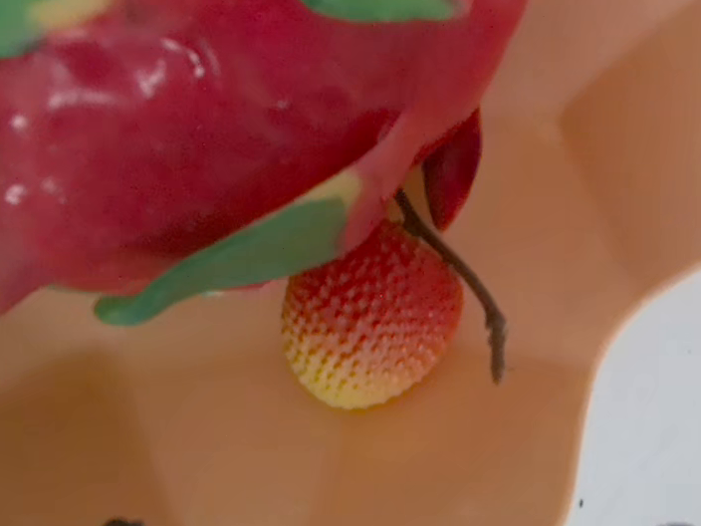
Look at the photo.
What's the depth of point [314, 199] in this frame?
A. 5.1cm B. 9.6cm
B
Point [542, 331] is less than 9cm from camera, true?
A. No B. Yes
A
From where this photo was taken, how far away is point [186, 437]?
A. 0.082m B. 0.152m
B
